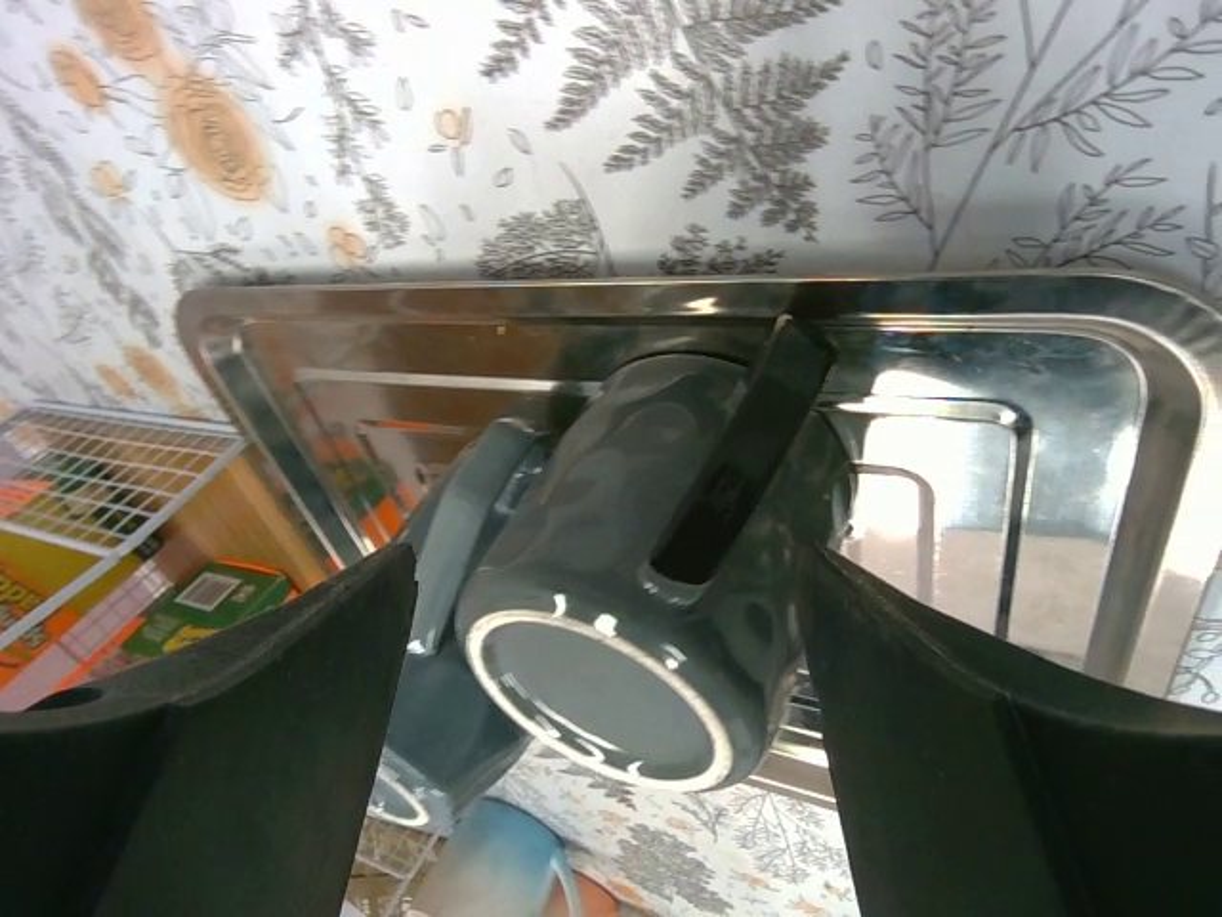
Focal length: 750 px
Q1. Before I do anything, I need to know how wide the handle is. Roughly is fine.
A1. About 12 mm.

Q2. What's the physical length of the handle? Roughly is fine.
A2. Maybe 62 mm.

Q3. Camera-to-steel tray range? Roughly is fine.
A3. Somewhere near 205 mm.

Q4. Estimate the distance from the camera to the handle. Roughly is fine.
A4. Maybe 153 mm.

